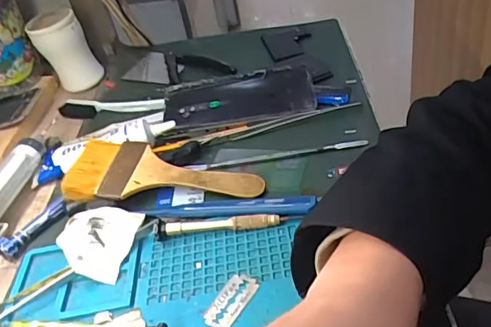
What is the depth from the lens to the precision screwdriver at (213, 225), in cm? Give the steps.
Opposite edges: (146, 225), (299, 218)
Actual size parallel to the image plane: about 11.6 cm
Apparent size = sqrt((299 - 146)^2 + (225 - 218)^2) = 153 px
Focal length: about 480 px
Depth = focal length * actual size / apparent size = 480 * 11.6 / 153 = 36.4 cm
